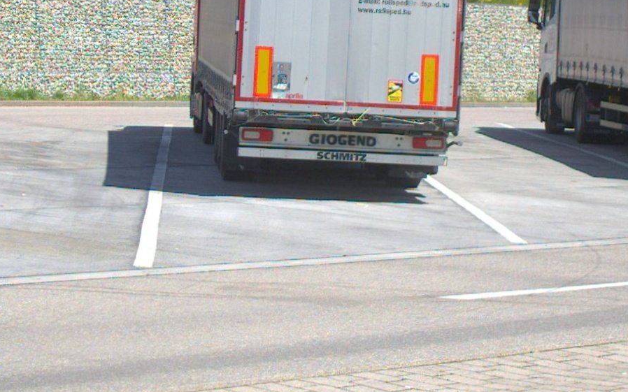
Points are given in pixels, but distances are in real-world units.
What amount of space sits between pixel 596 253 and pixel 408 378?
10784mm

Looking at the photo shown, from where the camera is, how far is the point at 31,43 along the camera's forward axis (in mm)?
52291

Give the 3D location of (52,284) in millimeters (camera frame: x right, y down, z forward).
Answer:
(-1919, 644, 17546)

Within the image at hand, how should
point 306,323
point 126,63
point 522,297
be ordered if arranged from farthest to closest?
point 126,63
point 522,297
point 306,323

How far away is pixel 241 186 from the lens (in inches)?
1109

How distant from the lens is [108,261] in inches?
762

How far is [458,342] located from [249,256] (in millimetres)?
6740

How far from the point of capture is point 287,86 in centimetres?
2667

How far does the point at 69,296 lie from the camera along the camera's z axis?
16.4 m

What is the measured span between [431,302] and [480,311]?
1.95 ft

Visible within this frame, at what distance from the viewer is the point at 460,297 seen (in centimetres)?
1665

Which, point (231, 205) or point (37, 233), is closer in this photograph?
point (37, 233)

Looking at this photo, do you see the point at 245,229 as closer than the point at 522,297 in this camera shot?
No

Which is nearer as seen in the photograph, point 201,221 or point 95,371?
point 95,371

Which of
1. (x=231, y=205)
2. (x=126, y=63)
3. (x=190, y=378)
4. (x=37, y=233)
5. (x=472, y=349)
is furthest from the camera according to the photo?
(x=126, y=63)

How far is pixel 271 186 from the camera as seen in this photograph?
28.3 metres

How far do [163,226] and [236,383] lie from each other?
1127cm

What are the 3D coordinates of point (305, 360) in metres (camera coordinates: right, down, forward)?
(-0.04, 0.86, 12.59)

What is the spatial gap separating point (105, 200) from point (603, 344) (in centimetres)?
1239

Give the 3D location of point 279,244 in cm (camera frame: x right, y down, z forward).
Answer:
(-31, 43, 2139)

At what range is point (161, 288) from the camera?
17128 millimetres

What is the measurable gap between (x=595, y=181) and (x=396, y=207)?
6.73 meters

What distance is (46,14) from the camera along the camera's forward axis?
52.7 m
